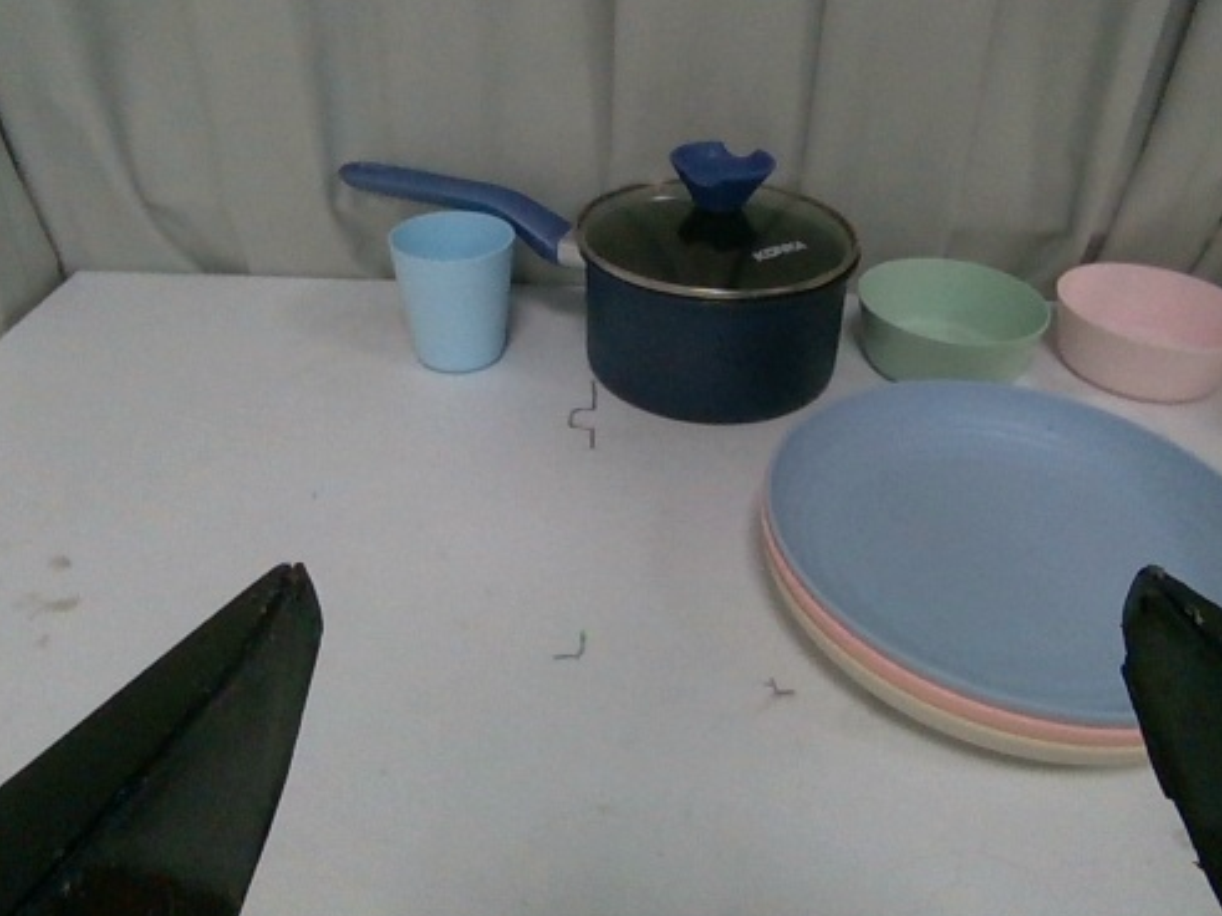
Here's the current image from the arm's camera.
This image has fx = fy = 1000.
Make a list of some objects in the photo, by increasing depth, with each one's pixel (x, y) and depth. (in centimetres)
beige plate: [964, 730]; 37.0 cm
glass pot lid: [780, 242]; 56.6 cm
light blue cup: [451, 267]; 57.3 cm
dark blue saucepan: [680, 207]; 61.4 cm
green bowl: [919, 317]; 67.7 cm

